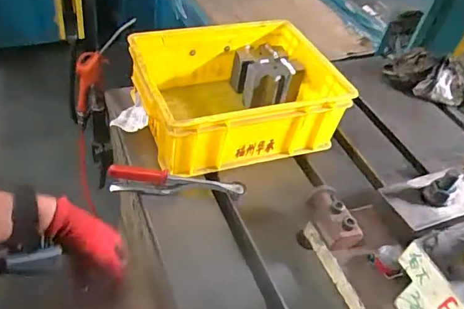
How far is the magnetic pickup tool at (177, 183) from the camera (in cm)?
67.7
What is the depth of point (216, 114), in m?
0.73
